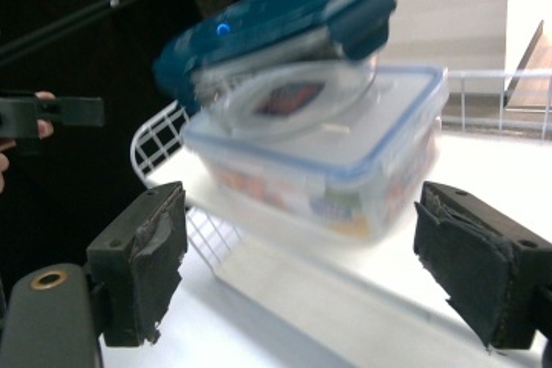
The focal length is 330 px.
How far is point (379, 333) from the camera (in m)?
0.36
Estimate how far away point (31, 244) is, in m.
1.15
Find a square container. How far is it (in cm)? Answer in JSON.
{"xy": [315, 141], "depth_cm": 22.0}
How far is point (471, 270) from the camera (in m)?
0.08
